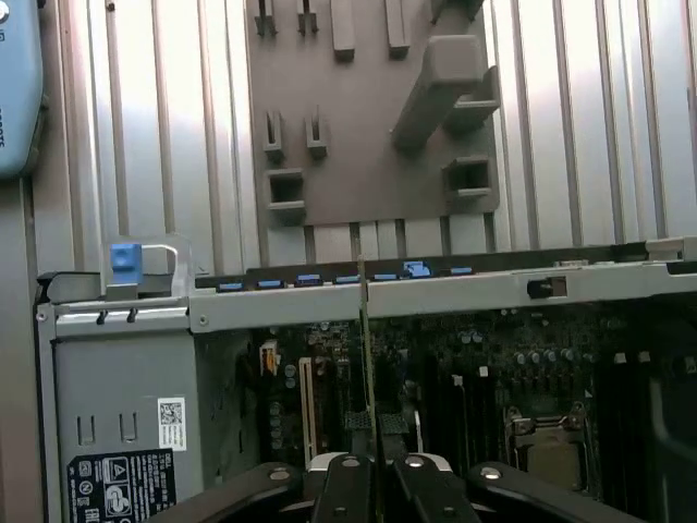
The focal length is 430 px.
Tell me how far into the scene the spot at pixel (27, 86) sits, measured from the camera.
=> In this image, the depth of the spot at pixel (27, 86) is roughly 33.1 cm.
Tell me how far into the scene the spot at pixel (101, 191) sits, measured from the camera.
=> In this image, the depth of the spot at pixel (101, 191) is roughly 36.7 cm.
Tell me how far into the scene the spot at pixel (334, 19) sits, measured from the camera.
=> In this image, the depth of the spot at pixel (334, 19) is roughly 36.1 cm.
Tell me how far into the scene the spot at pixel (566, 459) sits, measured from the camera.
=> In this image, the depth of the spot at pixel (566, 459) is roughly 35.1 cm.
